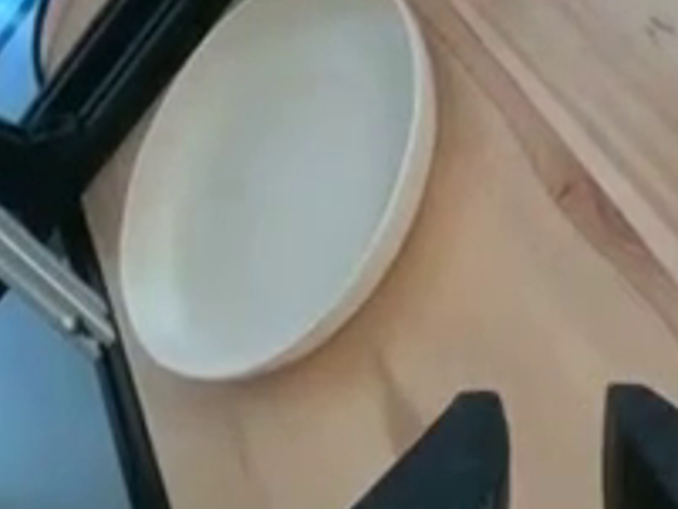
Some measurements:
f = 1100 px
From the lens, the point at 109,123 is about 0.606 m away.
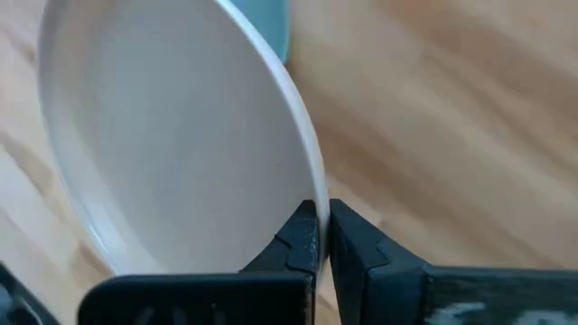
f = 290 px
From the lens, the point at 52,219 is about 0.323 m away.
